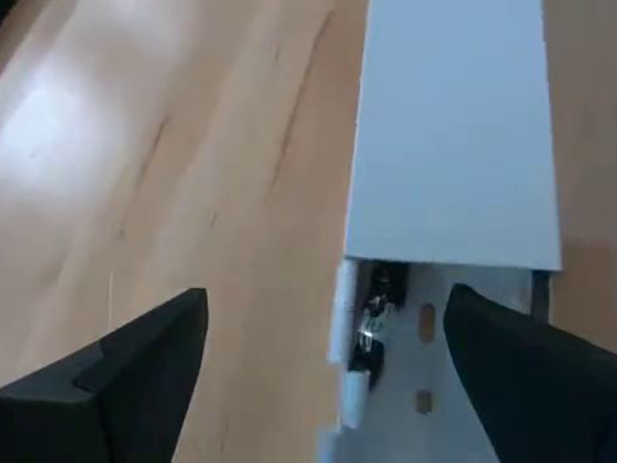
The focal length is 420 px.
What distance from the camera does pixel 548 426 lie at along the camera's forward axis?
0.072 meters

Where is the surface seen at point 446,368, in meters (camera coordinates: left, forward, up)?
(-0.045, 0.137, -0.045)

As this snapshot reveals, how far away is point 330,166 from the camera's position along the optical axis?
173mm

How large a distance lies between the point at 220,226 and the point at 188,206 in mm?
19

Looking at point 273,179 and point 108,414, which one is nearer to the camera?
point 108,414

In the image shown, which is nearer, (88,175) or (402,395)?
(402,395)

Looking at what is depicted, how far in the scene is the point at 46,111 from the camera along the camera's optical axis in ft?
0.723

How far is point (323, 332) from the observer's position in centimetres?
14.9

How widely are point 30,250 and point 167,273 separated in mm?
76

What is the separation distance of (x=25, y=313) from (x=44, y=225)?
4.2 cm

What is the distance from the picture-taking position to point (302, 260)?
6.32 inches

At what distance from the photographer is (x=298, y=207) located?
16.9 cm

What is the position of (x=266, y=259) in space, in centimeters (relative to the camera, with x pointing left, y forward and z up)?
(1.7, 16.3, -1.1)

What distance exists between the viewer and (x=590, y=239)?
144mm

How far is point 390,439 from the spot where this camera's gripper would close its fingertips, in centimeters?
5.6

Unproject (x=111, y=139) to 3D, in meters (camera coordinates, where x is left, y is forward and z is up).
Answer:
(0.099, 0.203, 0.046)

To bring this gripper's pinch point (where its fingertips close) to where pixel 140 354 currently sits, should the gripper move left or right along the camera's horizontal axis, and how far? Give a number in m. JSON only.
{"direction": "left", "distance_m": 0.032}

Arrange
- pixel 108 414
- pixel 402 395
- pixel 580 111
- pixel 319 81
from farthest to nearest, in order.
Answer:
1. pixel 319 81
2. pixel 580 111
3. pixel 402 395
4. pixel 108 414

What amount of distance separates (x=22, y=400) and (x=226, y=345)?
11.4cm

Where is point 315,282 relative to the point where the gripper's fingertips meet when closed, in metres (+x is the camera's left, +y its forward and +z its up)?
(0.001, 0.047, 0.001)

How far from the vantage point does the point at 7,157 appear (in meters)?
0.213

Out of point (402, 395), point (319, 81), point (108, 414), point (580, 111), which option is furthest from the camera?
point (319, 81)

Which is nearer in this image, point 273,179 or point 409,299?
point 409,299

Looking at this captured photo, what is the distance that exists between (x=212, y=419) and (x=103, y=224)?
0.101 meters

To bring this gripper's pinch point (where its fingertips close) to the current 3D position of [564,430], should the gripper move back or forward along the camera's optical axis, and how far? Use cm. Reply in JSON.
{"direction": "back", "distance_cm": 4.1}

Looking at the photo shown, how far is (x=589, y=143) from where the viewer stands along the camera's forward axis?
15.6 centimetres

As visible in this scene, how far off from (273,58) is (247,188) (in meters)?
0.070
